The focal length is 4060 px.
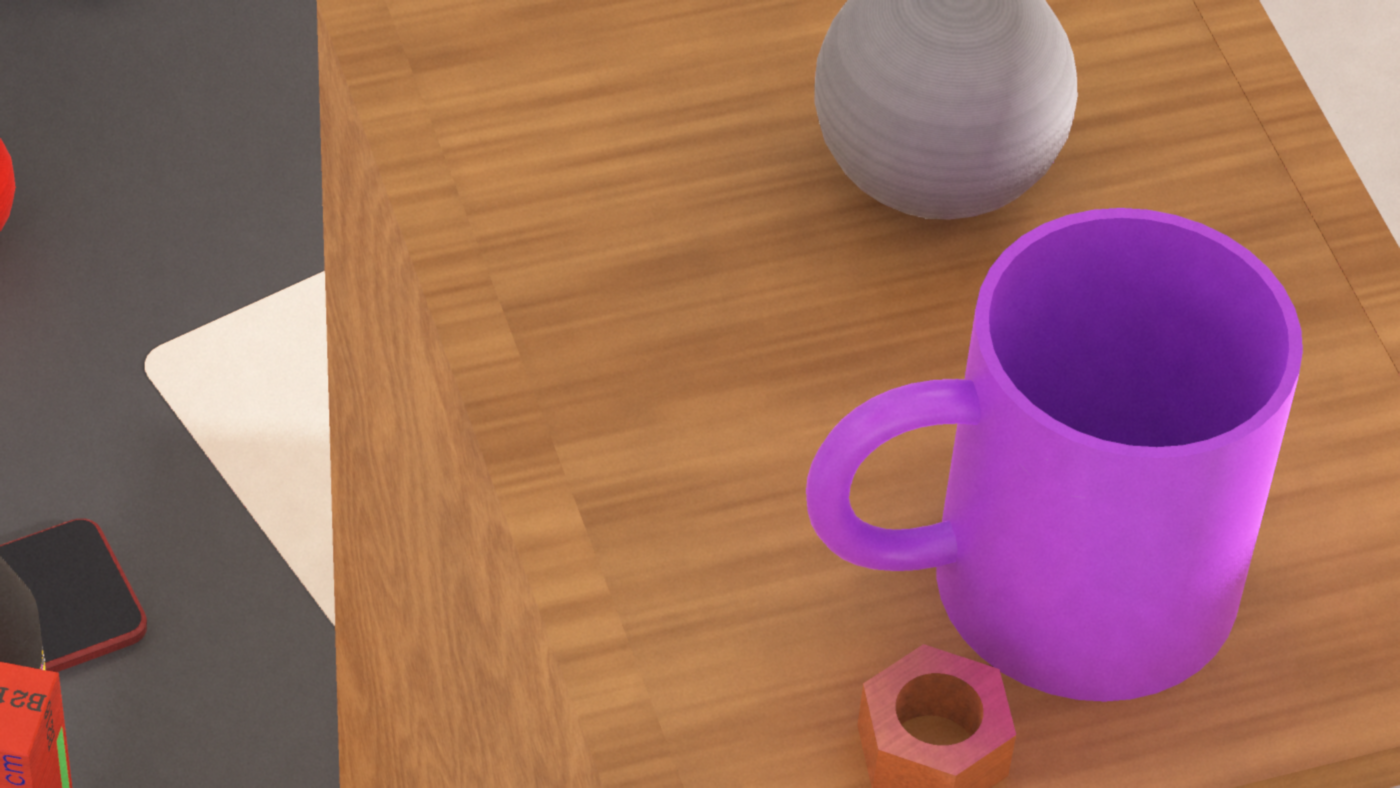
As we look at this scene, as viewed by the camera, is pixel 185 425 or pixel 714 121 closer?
pixel 714 121

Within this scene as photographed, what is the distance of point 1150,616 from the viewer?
92.8 cm

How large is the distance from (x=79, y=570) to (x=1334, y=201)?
0.815m

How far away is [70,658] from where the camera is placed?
5.610ft

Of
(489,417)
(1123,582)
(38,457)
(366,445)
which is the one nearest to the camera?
(1123,582)

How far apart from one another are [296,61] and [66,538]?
309 mm

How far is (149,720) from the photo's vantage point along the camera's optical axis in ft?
5.579

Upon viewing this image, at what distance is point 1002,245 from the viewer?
1043mm

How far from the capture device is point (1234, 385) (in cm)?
94.7

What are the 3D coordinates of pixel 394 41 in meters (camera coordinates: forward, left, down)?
(1.077, 0.081, -0.094)

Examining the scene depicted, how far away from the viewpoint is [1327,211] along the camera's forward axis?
105.5cm

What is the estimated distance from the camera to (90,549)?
1.746 meters

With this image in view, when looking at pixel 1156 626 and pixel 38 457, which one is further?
pixel 38 457

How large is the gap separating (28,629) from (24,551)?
0.196 meters

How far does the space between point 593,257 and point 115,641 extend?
0.732 m

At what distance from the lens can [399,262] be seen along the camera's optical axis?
1.046 m

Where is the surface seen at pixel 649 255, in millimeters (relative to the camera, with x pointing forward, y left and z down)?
(1034, 13, -35)
